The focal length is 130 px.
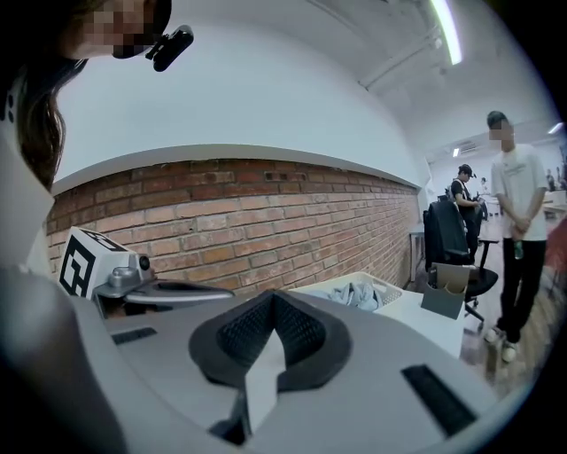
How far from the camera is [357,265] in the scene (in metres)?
0.79

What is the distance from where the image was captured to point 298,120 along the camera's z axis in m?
0.50

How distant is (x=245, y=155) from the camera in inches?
18.13

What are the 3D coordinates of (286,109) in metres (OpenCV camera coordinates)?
(0.028, -0.510, 0.475)

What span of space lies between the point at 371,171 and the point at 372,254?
0.61m

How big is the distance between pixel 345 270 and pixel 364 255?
0.23 m

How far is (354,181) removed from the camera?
33.36 inches

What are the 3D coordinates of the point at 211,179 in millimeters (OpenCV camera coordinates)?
(-261, -177, 459)

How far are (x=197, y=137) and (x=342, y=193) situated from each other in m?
0.78

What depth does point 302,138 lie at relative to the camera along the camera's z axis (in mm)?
495

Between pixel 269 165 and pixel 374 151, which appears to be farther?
pixel 374 151

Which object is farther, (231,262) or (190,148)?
(231,262)

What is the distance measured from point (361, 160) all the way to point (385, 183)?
725mm

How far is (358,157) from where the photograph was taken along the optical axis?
672mm

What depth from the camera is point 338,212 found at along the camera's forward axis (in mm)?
741

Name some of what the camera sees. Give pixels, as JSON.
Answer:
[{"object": "standing person", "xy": [518, 204]}]

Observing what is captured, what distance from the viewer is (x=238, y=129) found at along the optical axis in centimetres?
38.1
